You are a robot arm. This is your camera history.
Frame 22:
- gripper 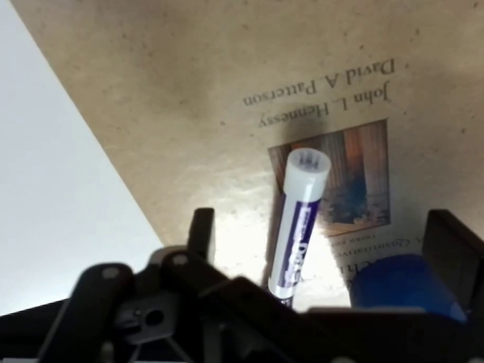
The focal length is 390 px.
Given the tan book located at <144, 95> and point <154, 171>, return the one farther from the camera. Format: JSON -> {"answer": "point <154, 171>"}
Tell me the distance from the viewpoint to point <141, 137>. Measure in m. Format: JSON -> {"answer_m": 0.165}
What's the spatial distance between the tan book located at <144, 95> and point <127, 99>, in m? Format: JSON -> {"answer_m": 0.007}
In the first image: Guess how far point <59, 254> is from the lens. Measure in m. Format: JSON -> {"answer_m": 0.348}
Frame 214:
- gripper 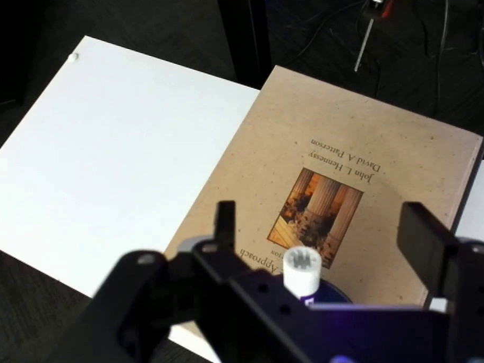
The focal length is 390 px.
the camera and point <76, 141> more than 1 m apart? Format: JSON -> {"answer": false}
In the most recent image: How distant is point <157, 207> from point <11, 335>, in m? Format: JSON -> {"answer_m": 0.854}
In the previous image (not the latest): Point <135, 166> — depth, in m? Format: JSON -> {"answer_m": 0.175}
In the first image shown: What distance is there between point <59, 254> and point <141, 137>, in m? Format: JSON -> {"answer_m": 0.235}
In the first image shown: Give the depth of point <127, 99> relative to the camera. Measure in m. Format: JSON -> {"answer_m": 0.153}
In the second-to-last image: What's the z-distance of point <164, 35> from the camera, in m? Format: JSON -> {"answer_m": 0.139}
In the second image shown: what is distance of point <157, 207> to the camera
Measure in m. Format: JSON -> {"answer_m": 0.430}
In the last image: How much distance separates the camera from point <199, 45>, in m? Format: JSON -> {"answer_m": 1.314}
